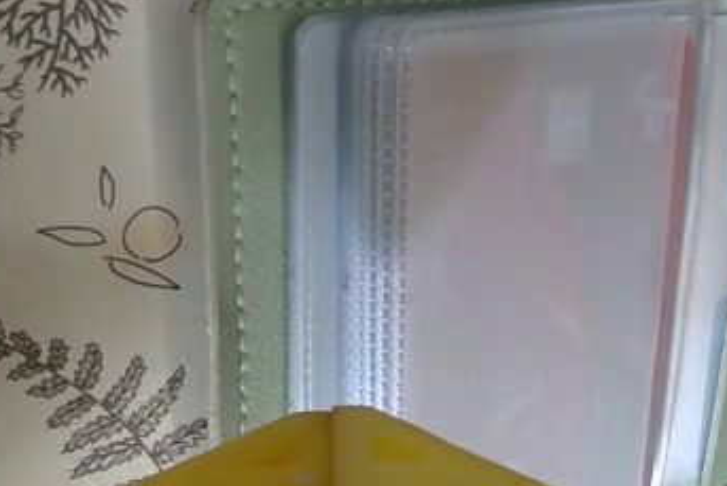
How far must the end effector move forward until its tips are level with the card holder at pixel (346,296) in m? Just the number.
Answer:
0.016
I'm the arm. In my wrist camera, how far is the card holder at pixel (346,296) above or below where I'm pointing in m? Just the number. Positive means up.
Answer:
+0.010
